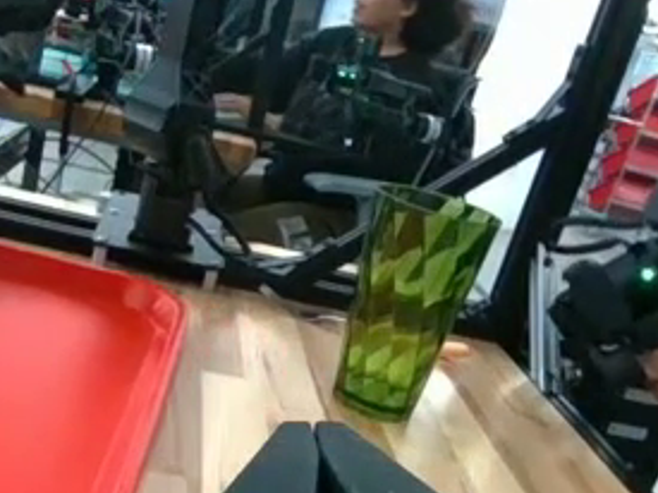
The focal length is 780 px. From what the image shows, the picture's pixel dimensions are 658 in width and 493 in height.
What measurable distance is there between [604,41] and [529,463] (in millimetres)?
400

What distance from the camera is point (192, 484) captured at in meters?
0.421

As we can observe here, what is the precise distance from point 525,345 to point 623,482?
22.5 cm

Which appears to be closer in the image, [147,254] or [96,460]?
[96,460]

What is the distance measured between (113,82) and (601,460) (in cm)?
153.0

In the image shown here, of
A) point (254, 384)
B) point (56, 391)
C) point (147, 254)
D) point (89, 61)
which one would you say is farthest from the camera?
point (89, 61)

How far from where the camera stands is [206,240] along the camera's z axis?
2.505ft

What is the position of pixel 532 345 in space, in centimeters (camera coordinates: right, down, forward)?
(19.6, 9.8, 77.5)

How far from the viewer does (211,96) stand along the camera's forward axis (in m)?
0.719

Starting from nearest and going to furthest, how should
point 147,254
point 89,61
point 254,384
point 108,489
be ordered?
point 108,489
point 254,384
point 147,254
point 89,61

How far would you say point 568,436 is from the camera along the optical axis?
0.644 metres

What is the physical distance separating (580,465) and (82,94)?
1.464 meters

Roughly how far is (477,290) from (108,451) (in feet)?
1.683

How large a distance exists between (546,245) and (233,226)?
1.031 ft

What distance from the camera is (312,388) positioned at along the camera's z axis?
1.935 ft

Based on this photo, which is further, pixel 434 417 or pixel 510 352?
pixel 510 352

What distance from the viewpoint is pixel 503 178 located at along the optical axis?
2.652 ft

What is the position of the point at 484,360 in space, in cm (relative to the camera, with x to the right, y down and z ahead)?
(15.0, 11.2, 77.1)

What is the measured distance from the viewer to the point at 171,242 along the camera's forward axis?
0.741m

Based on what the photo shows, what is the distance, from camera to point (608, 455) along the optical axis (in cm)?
61.8

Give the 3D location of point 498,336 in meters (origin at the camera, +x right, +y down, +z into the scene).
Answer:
(0.173, 0.094, 0.817)

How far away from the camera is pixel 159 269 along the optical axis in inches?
29.02
